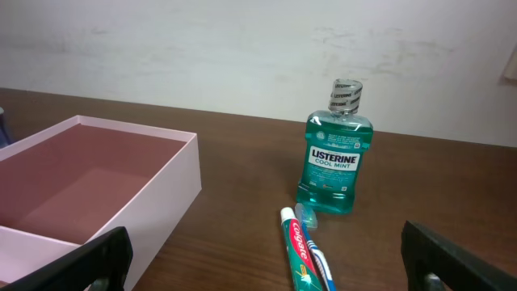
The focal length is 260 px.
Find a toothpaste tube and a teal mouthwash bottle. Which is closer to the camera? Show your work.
Toothpaste tube: at (304, 274), depth: about 25.5 cm
Teal mouthwash bottle: at (340, 130), depth: about 29.7 cm
Depths: 25.5 < 29.7
Answer: toothpaste tube
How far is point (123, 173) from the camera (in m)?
0.41
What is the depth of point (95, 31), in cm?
62.7
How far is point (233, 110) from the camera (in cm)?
65.0
